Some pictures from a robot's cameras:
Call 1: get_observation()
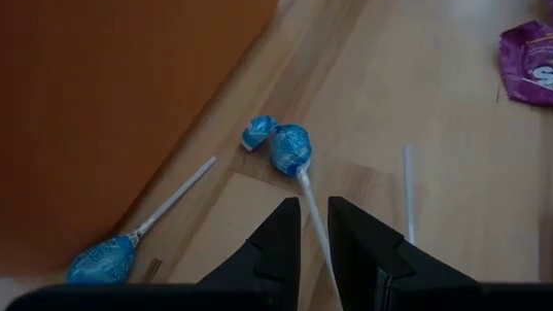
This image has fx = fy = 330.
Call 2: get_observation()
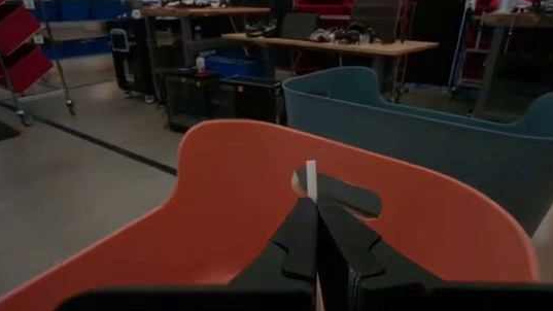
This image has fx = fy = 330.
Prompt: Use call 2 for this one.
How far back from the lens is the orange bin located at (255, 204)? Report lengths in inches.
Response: 10in.

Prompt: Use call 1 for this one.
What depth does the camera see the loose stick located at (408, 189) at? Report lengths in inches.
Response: 6in.

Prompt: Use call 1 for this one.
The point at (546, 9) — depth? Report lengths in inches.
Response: 9in.

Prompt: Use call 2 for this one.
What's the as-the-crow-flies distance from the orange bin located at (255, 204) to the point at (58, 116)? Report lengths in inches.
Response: 144in.

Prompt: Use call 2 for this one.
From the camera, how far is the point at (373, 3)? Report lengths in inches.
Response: 114in.

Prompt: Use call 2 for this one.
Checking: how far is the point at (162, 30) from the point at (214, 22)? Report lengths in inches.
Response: 21in.

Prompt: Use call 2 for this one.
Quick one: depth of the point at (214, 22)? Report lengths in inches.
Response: 135in.

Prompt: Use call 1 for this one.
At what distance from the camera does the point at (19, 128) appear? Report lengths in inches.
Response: 3in.

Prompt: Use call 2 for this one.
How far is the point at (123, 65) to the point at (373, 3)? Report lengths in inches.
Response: 106in.

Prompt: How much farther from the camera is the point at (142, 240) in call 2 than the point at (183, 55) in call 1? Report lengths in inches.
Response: 3in.

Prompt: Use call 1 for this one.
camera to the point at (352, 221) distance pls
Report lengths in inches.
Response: 3in.

